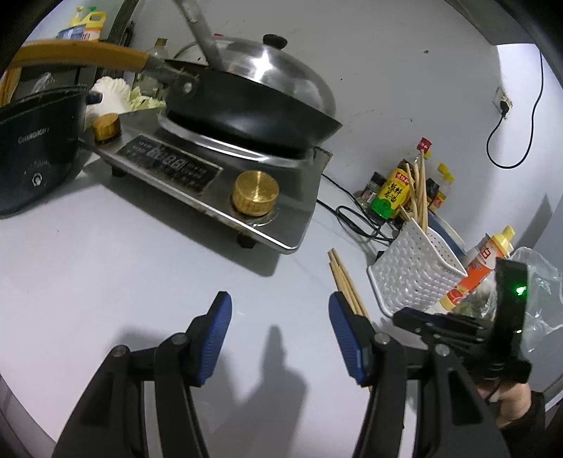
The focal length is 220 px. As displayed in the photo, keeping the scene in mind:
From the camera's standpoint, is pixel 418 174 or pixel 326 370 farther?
pixel 418 174

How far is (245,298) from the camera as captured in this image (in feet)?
0.67

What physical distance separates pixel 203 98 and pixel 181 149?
6.3 centimetres

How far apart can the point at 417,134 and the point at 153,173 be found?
65.4cm

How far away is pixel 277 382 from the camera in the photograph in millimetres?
152

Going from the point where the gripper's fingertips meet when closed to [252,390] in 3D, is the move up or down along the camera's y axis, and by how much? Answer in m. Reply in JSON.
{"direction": "down", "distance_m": 0.083}

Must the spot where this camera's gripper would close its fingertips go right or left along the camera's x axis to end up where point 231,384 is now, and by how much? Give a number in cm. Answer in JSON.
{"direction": "left", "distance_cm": 3.6}

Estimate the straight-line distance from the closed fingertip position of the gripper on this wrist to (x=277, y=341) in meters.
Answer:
0.08

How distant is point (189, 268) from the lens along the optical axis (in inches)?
7.94

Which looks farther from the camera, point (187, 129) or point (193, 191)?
point (187, 129)

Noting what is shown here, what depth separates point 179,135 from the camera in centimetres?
22.6

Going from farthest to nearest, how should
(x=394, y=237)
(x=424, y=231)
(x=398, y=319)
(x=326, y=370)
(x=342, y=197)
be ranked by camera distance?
(x=342, y=197)
(x=394, y=237)
(x=424, y=231)
(x=398, y=319)
(x=326, y=370)

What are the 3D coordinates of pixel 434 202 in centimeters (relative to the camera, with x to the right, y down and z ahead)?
(47.2, -11.4, 52.4)

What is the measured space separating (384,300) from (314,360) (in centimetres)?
15.3

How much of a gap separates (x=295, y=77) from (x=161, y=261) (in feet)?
0.89

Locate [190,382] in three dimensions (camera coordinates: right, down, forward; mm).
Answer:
(-33, 53, 63)

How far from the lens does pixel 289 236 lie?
194mm

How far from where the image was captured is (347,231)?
41.2 cm

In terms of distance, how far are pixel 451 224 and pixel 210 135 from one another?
798 millimetres

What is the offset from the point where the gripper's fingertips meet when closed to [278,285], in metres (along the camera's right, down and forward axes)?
(-0.001, 0.015, 0.106)

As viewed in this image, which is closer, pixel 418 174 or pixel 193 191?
pixel 193 191

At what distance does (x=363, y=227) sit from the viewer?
0.47m

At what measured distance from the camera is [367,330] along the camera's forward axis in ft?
0.27

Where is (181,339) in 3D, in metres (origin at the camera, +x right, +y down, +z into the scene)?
(-0.039, 0.039, 0.073)

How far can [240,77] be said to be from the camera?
166 millimetres

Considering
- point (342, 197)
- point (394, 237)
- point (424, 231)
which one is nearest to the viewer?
point (424, 231)

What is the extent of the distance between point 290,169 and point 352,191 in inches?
15.93
